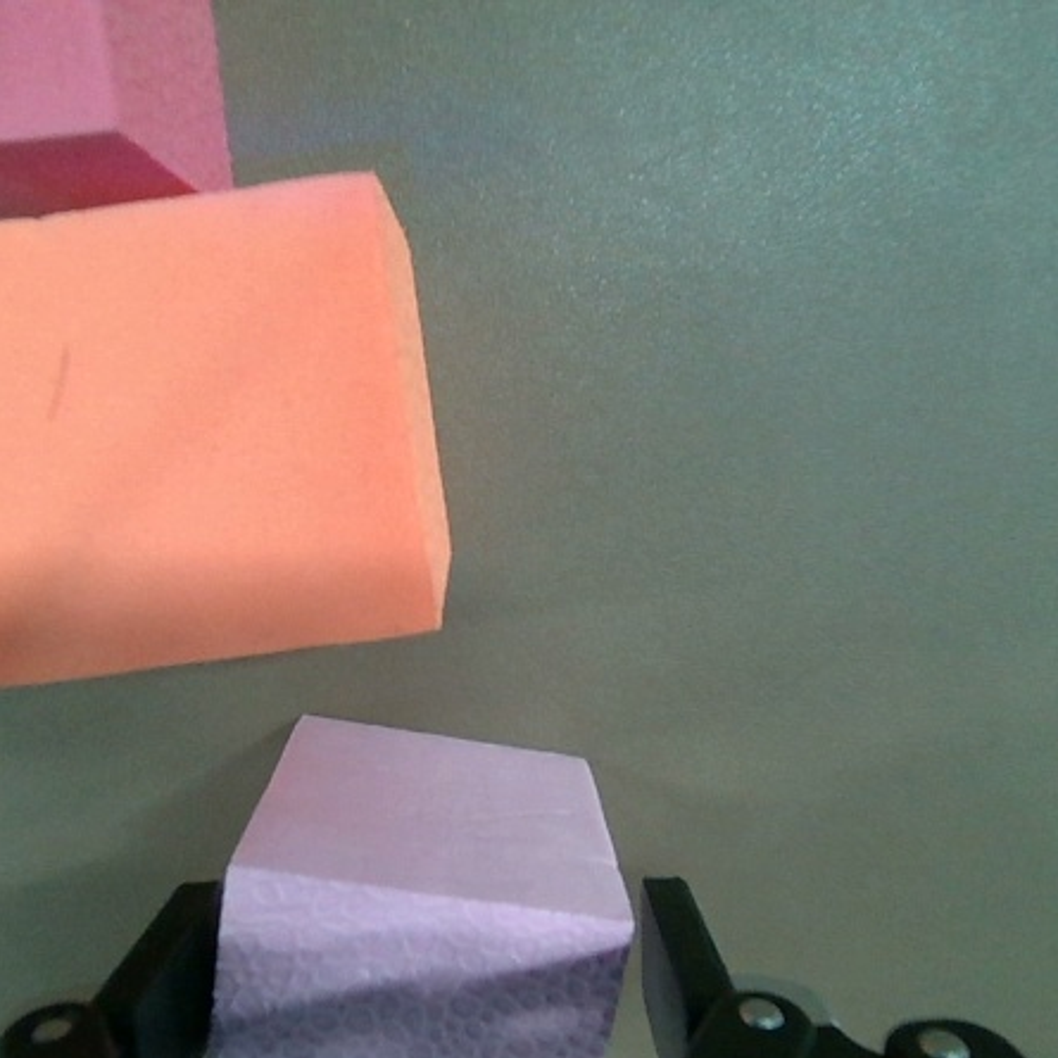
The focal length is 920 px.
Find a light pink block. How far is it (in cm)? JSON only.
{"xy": [429, 921], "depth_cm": 13.1}
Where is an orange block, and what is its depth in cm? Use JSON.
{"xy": [174, 386], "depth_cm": 11.8}
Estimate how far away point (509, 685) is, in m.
0.189
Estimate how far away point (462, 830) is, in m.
0.152
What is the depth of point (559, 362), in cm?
17.7
